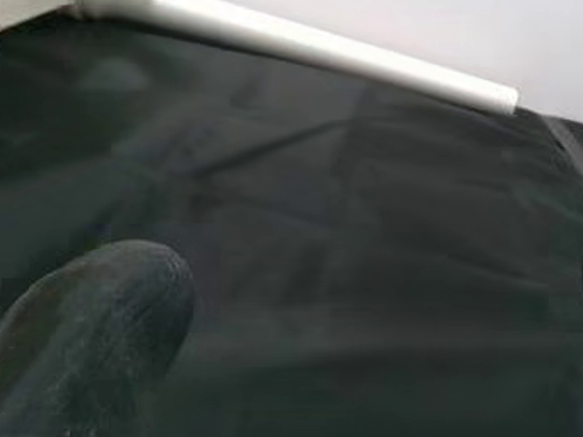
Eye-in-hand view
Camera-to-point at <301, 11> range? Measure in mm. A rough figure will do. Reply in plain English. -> The camera is 585 mm from the point at <301, 11>.
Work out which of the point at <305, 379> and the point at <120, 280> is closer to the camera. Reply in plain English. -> It looks like the point at <120, 280> is nearer.
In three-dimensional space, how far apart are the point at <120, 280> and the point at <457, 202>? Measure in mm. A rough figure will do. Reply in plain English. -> 314 mm or so.
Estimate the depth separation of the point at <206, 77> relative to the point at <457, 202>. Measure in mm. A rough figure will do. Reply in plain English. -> 99 mm more distance.
